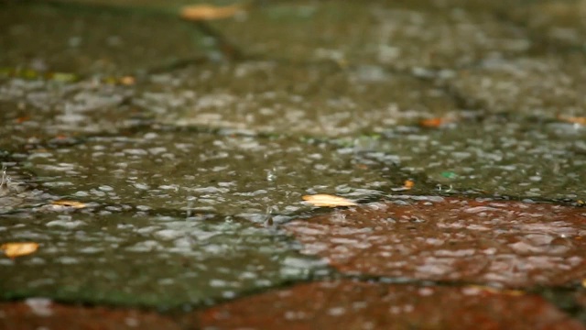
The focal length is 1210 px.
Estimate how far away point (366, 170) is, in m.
0.818
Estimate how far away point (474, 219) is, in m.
0.737
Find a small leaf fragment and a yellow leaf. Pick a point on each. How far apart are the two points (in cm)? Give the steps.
Small leaf fragment: at (498, 291), depth ≈ 65.4 cm
Yellow leaf: at (328, 201), depth ≈ 76.0 cm
Difference in the image plane ≈ 10.0 cm
Depth difference = 76.0 - 65.4 = 10.6 cm
Distance = sqrt(difference in the image plane^2 + depth difference^2) = sqrt(10.0^2 + 10.6^2) = 14.6 cm
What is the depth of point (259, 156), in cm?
83.5
